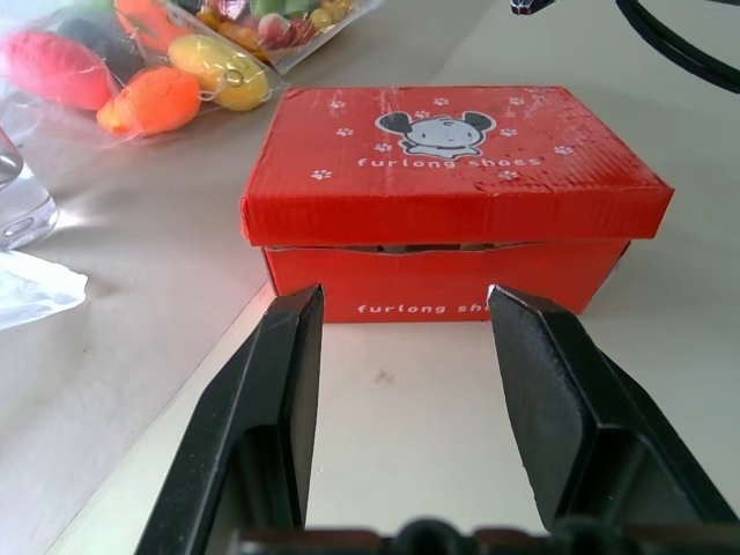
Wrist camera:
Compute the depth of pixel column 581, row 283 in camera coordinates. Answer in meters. Approx. 0.245 meters.
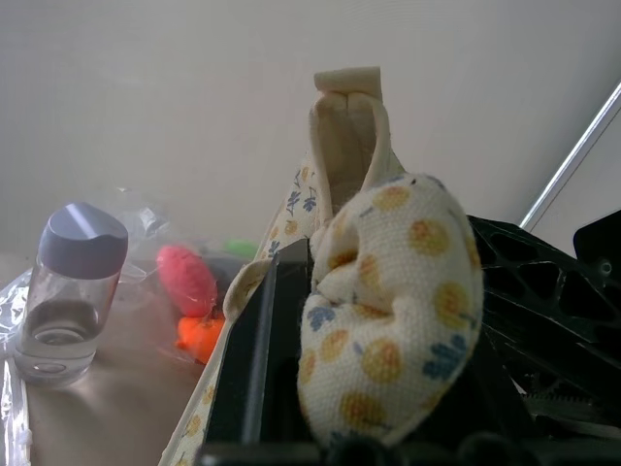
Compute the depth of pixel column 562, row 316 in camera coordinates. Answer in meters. Approx. 0.089 meters.
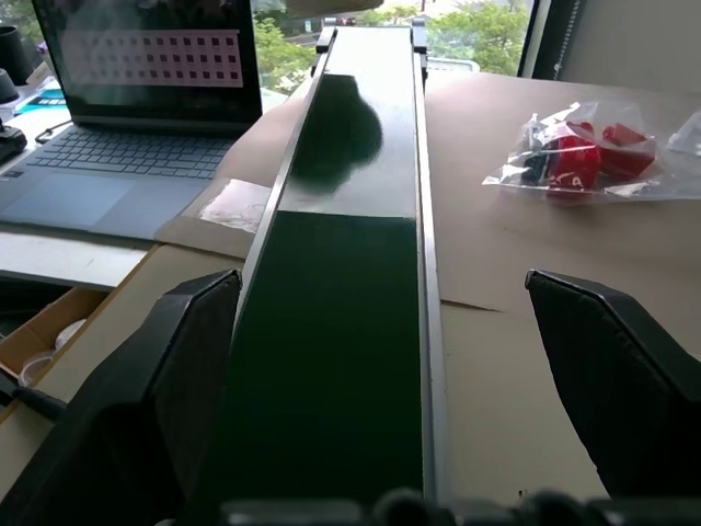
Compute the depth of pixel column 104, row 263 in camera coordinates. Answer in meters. Approx. 0.429 meters.
